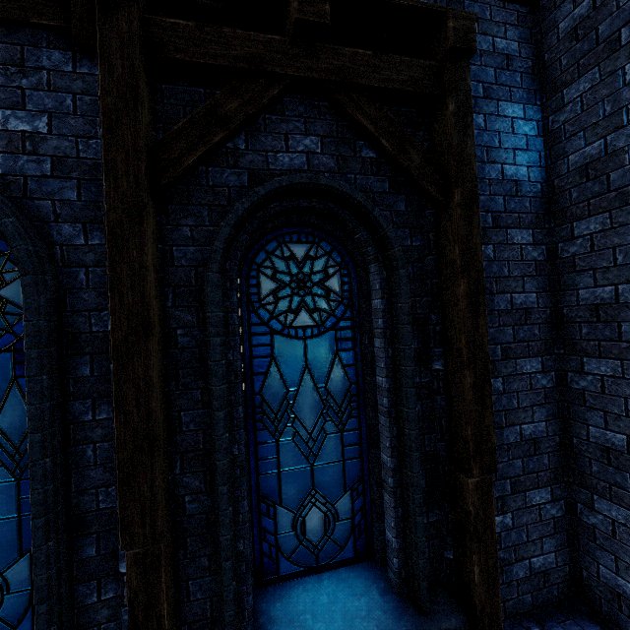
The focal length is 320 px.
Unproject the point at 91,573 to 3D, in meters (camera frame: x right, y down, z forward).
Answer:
(-1.80, 2.07, 2.53)

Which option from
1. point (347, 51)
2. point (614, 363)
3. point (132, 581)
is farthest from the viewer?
point (614, 363)

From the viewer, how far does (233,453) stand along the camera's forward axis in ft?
9.07

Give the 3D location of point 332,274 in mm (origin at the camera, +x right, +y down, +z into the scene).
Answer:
(193, -457, 3523)

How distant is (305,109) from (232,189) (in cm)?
111

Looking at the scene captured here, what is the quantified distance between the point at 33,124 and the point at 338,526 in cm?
468

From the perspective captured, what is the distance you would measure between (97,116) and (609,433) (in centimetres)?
573

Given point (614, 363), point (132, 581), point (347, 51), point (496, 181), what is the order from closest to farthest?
point (132, 581)
point (347, 51)
point (614, 363)
point (496, 181)

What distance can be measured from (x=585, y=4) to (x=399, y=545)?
588 centimetres

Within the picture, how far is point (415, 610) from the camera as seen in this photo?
297cm

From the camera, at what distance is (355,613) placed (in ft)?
9.71

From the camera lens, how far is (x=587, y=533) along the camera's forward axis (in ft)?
11.6

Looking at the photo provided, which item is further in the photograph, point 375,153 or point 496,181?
point 496,181

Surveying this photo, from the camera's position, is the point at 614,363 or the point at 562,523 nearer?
the point at 614,363

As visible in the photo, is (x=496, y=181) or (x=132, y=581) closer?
(x=132, y=581)

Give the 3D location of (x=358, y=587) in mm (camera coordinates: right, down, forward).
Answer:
(447, 2780, 3217)

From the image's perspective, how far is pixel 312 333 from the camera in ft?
11.3

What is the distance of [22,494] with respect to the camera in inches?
109

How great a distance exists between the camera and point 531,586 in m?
3.55

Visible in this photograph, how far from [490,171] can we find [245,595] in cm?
492

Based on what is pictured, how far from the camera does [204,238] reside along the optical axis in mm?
2824

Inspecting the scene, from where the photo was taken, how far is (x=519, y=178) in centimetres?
370

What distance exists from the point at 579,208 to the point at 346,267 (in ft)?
8.57
